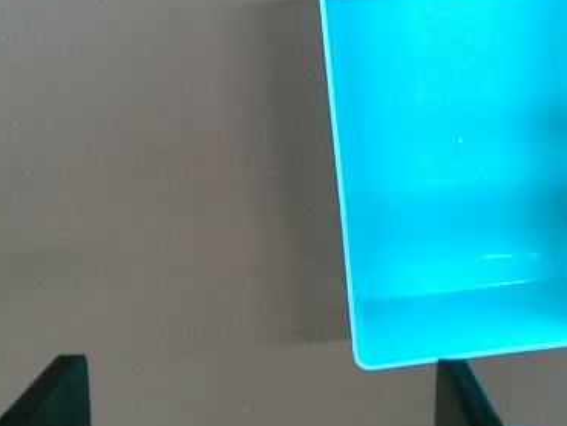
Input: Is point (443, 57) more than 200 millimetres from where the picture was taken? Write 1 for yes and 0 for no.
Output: 1
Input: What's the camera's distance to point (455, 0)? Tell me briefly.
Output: Estimated at 499 millimetres.
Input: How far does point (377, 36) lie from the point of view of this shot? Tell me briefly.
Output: I'd say 509 millimetres.
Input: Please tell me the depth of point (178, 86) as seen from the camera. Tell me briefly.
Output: That's 523 millimetres.
